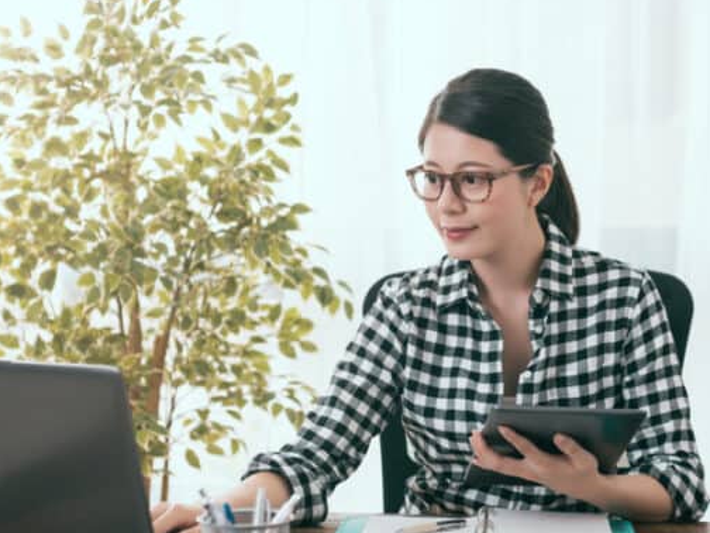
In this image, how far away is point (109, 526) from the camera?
1.12m

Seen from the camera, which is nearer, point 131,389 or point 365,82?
point 131,389

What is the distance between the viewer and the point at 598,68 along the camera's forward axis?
9.43 feet

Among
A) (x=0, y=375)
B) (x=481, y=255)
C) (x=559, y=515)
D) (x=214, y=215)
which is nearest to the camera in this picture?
(x=0, y=375)

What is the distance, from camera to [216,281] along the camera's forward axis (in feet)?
8.12

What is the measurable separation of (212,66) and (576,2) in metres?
0.94

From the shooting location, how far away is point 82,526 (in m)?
1.14

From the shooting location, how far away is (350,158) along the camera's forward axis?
301 cm

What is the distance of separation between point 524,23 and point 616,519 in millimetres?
1668

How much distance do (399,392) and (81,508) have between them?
83 centimetres

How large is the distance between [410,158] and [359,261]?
29 cm

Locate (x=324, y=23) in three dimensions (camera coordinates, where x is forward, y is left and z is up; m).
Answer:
(3.00, 0.08, 0.62)

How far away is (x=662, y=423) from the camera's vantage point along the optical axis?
1738mm

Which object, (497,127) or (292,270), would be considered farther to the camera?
(292,270)

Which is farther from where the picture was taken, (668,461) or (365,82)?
(365,82)

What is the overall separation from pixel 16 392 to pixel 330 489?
2.00ft

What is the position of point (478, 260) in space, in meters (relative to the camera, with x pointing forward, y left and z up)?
(1.90, -0.20, 0.01)

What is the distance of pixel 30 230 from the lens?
93.4 inches

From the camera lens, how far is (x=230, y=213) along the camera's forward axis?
2377mm

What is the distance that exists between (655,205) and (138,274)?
4.32 ft

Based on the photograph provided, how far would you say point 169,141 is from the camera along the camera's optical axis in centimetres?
302

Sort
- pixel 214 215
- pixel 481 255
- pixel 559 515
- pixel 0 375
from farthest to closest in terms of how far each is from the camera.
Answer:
pixel 214 215, pixel 481 255, pixel 559 515, pixel 0 375

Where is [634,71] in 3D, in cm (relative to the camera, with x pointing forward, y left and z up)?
(287, -69, 48)
